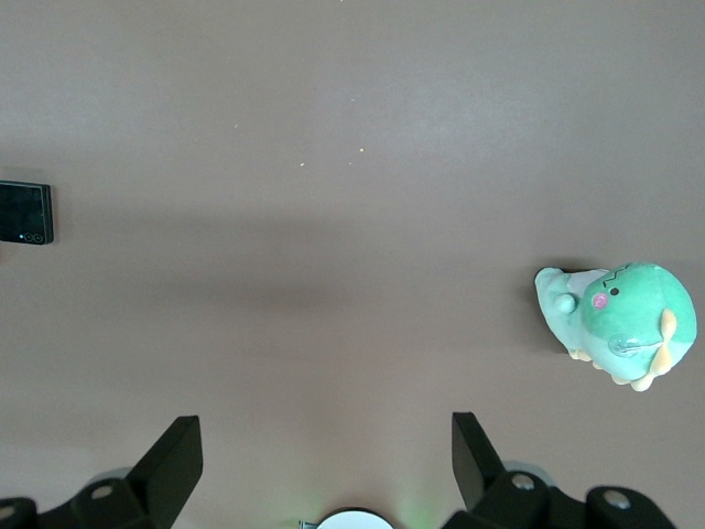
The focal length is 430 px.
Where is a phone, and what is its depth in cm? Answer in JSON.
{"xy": [24, 213], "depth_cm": 57.8}
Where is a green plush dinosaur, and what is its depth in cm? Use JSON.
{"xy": [619, 322], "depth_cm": 42.3}
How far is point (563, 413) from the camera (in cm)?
63.0
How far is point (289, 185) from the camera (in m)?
0.568
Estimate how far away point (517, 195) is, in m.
0.557
